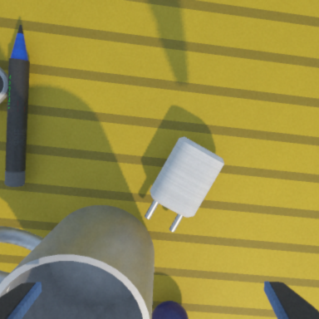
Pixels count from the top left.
Need depth of the spot at x=281, y=228 from the camera. ~226 millimeters.
whats closer to the camera the plug at x=184, y=179 or the mug at x=73, y=281 The plug.
Between the plug at x=184, y=179 and the marker at x=17, y=113, what's the distance? ~115 millimeters.
